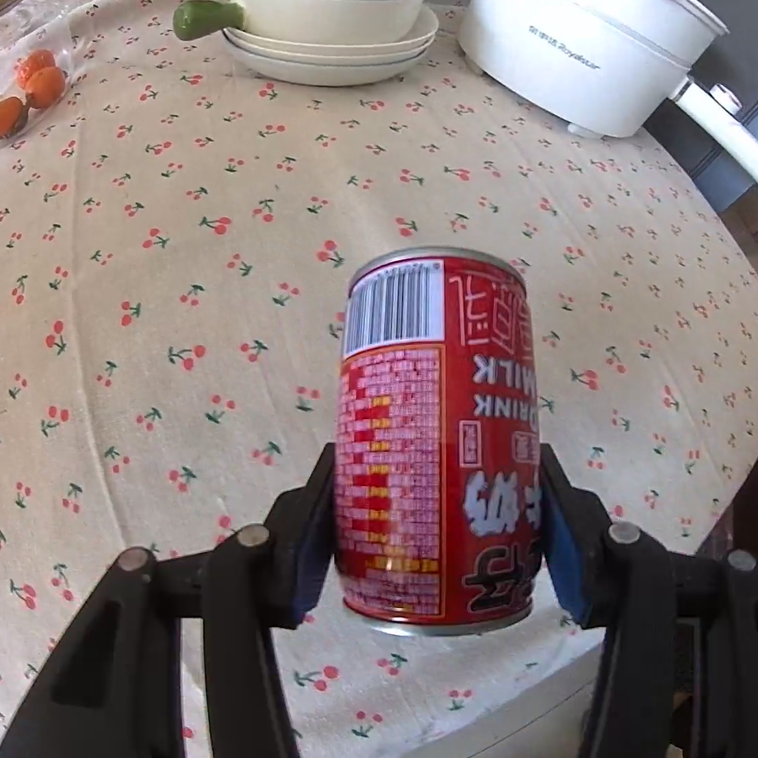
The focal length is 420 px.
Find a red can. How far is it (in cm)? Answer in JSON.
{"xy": [435, 438], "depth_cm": 8.2}
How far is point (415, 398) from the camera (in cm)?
8.5
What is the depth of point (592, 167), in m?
0.318
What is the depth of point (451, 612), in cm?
7.3
